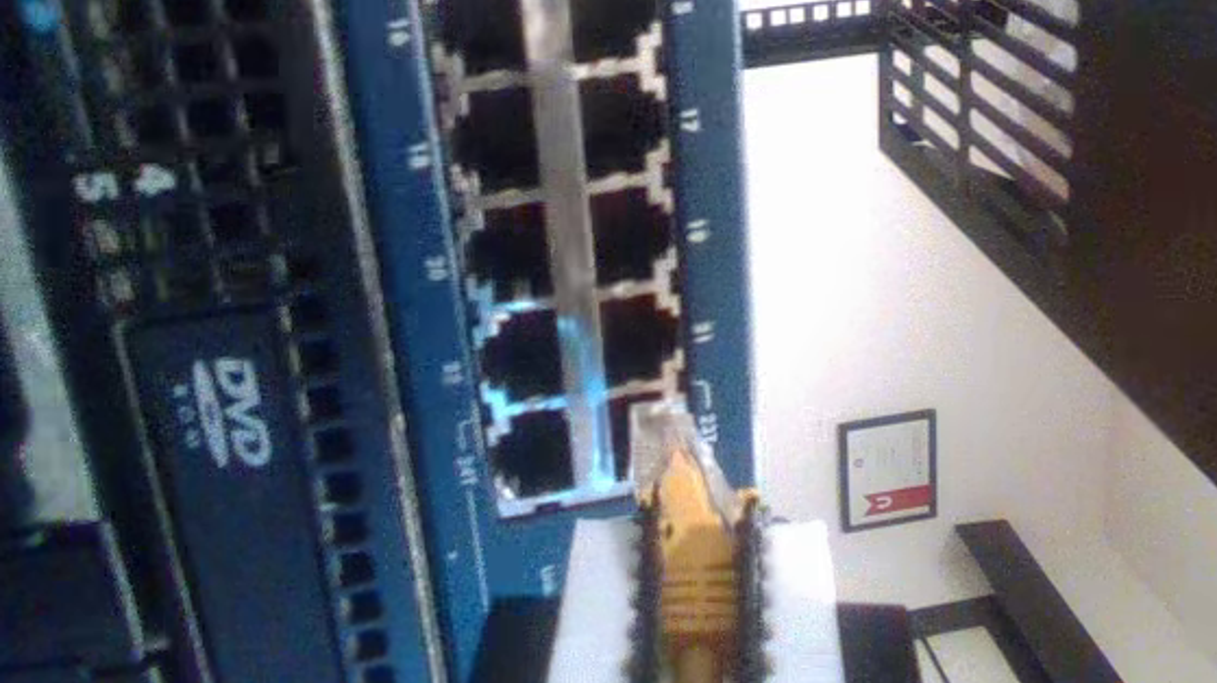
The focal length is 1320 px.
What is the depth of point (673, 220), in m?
0.161
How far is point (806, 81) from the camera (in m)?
3.095
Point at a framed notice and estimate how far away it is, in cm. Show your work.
Pixel: (887, 453)
Edges: (841, 472), (935, 469)
Size in pixels = √((935 - 841)² + (472 - 469)²) = 94 px
Actual size ≈ 28.6 cm
Depth = focal length × actual size / size in pixels = 1320 × 28.6 / 94 = 401.6 cm
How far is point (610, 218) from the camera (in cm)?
15.9
